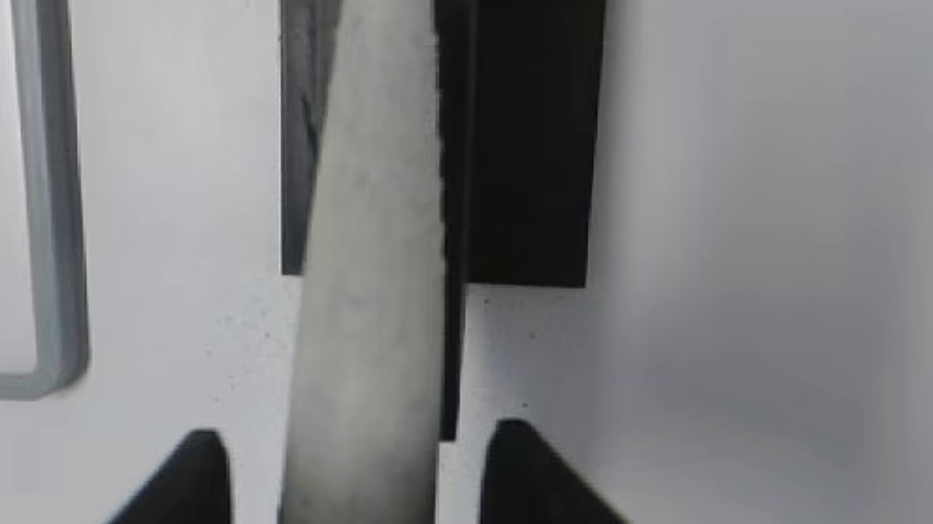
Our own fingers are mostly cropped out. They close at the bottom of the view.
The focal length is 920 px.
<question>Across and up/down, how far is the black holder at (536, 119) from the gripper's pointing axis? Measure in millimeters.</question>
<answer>Right 46 millimeters, up 22 millimeters</answer>
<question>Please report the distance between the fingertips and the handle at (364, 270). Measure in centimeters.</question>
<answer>3.6 centimeters</answer>
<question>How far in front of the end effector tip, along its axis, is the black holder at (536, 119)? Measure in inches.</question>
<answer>4.9 inches</answer>
